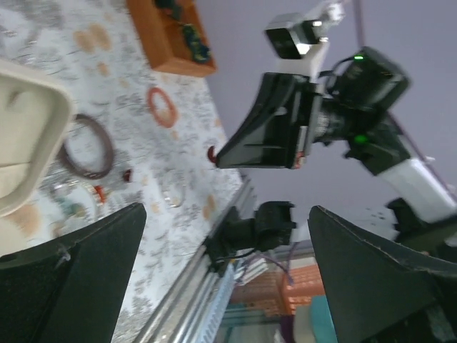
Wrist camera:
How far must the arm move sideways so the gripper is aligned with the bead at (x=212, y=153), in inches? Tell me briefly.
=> The side-to-side move that centers the gripper on the bead at (x=212, y=153) is 0.6in left.
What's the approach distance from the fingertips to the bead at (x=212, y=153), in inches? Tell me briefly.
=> Depth-wise, along the approach, the bead at (x=212, y=153) lies in front of the fingers by 4.7in.
